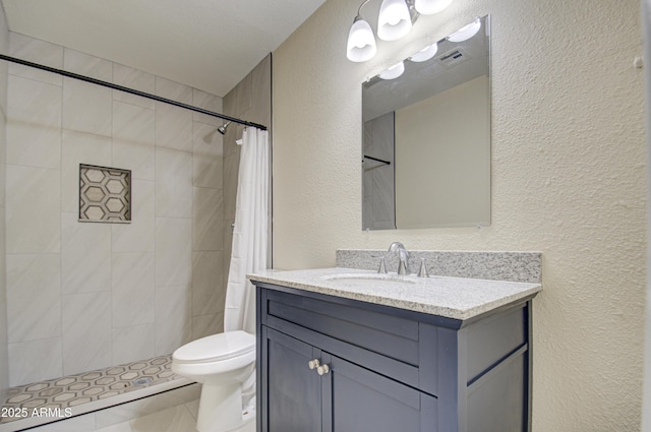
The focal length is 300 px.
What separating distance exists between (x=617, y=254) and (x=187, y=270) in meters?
2.80

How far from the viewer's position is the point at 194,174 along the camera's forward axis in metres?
2.80

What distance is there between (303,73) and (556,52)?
140cm

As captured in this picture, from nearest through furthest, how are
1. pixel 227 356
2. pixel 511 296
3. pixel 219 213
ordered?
pixel 511 296 < pixel 227 356 < pixel 219 213

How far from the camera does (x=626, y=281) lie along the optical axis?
31.3 inches

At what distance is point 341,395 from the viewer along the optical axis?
88 centimetres

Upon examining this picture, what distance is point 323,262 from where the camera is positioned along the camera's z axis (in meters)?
1.75

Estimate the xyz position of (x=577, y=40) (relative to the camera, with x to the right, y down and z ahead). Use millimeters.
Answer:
(744, -520, 896)

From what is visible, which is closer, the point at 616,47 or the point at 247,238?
the point at 616,47

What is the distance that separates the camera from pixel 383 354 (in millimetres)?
774

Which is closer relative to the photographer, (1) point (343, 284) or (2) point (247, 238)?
(1) point (343, 284)

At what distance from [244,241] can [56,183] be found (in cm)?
144

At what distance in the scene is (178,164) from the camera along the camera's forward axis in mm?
2711

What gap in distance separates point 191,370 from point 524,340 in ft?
4.76

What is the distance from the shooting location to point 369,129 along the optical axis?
151cm

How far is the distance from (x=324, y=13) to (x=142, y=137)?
1.77 meters

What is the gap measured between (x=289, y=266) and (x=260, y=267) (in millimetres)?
224

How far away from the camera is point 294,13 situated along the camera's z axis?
1.89 meters

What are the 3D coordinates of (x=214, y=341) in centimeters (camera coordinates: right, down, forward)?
(-65, 73, 176)

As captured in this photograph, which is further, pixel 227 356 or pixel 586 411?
pixel 227 356

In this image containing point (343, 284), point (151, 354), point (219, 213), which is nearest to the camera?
point (343, 284)

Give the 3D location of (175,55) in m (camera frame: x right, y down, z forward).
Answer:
(-1.15, -1.23, 2.32)

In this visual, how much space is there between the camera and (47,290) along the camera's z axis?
6.92ft
